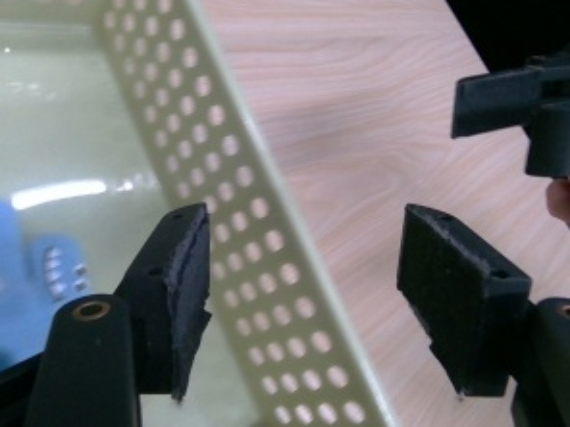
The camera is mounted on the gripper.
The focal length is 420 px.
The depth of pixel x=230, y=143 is 181 millimetres.
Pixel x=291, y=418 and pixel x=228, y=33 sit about 259 millimetres from each other.
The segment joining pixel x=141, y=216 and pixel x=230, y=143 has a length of 70 millimetres.
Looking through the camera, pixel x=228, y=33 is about 307 millimetres away.
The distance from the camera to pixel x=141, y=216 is 216 millimetres.
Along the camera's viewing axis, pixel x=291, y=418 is 194 millimetres out.
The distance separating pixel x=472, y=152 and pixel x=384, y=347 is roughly 275 millimetres.
